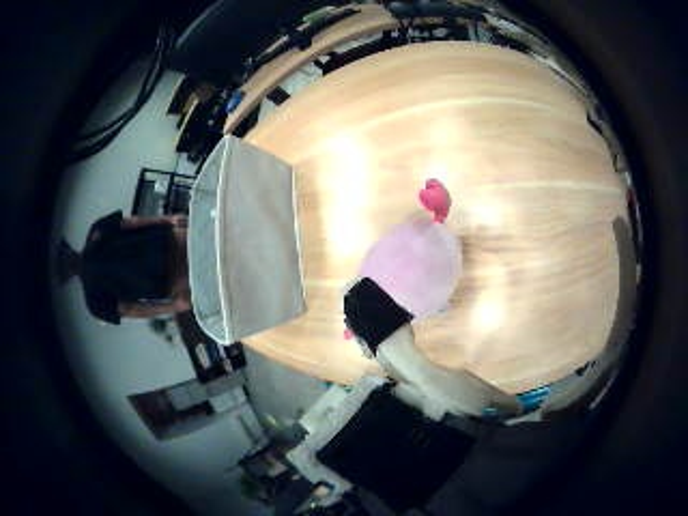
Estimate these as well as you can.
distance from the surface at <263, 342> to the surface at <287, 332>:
5.2 inches.
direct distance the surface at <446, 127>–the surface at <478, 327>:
11.4 inches.
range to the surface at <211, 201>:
13.5 inches.
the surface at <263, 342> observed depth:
15.7 inches.
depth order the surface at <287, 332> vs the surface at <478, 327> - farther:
The surface at <287, 332>.
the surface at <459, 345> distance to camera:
6.8 inches.
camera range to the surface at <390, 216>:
8.9 inches.
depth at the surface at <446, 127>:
6.9 inches.
